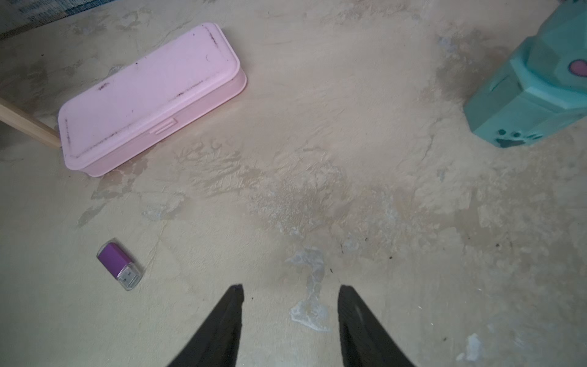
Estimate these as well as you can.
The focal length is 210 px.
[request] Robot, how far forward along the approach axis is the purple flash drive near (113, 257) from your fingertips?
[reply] Looks like 0.080 meters.
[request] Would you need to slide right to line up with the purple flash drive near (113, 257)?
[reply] no
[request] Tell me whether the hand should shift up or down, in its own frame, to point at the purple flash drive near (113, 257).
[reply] It's down.
